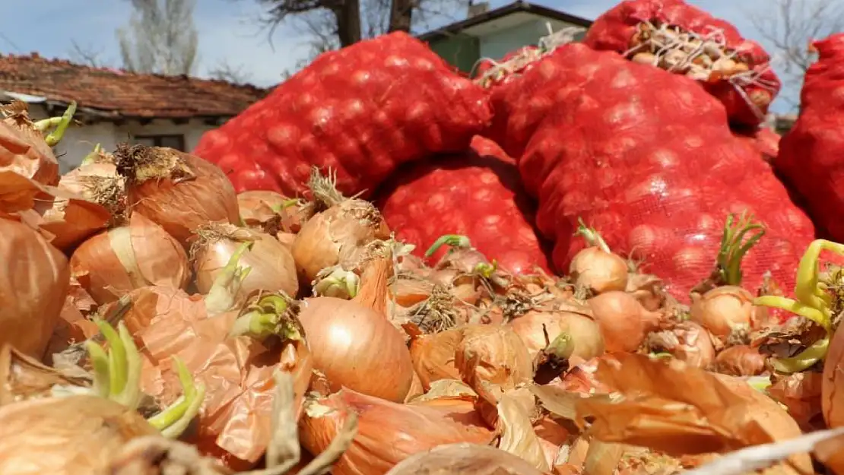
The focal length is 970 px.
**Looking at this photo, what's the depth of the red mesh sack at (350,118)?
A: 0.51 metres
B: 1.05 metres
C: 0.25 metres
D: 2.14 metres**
D

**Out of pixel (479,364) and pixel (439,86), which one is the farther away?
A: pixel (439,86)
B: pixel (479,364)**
A

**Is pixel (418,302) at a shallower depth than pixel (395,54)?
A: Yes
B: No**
A

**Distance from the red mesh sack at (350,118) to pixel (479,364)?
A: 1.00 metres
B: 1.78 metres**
A

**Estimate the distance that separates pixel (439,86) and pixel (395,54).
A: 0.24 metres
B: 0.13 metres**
B

